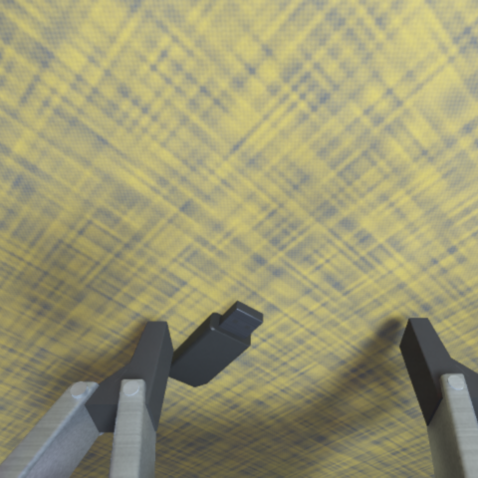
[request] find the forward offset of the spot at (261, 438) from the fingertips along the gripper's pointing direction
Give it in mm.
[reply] 7 mm
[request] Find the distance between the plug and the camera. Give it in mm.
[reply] 149 mm
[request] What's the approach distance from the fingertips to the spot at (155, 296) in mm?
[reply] 11 mm
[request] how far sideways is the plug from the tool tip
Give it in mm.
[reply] left 27 mm
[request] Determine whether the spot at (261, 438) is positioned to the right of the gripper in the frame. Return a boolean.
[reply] false
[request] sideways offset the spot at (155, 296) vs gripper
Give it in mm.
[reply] left 48 mm
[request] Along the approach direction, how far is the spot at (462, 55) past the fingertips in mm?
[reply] 11 mm
